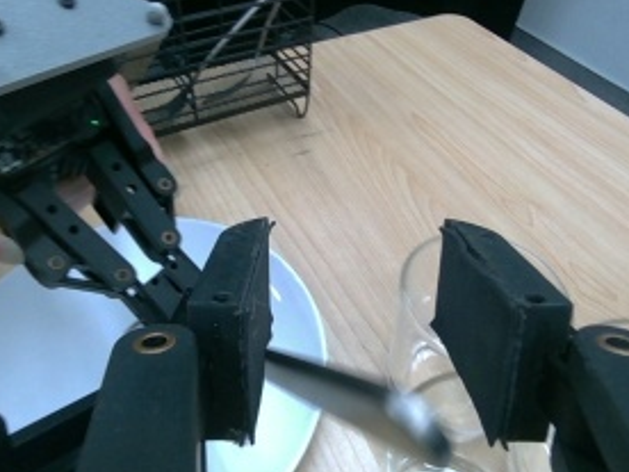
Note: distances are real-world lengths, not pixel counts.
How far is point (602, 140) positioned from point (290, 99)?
0.28m

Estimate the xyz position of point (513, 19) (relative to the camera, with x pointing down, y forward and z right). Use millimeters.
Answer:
(-648, 1463, 596)

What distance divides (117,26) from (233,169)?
0.814 feet

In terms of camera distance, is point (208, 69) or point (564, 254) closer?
point (564, 254)

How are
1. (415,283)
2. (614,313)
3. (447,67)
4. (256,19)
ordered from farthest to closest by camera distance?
(447,67) > (256,19) > (614,313) > (415,283)

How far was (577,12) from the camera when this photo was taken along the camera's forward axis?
153.5cm

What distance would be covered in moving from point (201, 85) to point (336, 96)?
12.7cm

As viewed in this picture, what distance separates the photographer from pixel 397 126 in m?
0.44

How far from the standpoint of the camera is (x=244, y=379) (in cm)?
7.4

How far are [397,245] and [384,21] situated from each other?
60.84 inches

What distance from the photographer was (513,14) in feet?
4.76

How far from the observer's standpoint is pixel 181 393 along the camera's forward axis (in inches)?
2.28

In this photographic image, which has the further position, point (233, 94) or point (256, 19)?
point (233, 94)

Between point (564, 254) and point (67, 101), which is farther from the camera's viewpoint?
point (564, 254)

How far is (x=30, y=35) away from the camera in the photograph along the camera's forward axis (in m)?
0.14

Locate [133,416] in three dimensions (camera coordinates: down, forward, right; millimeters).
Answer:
(20, 54, -20)

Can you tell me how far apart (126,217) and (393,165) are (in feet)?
0.84

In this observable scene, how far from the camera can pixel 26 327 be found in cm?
28.0

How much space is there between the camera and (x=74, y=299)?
29.6cm

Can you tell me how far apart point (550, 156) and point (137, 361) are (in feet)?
1.40

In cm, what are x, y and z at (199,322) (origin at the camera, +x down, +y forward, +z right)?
(1.3, 7.2, -1.7)

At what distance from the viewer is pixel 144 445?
1.99 inches

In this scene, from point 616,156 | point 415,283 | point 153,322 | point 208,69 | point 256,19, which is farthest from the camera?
point 208,69
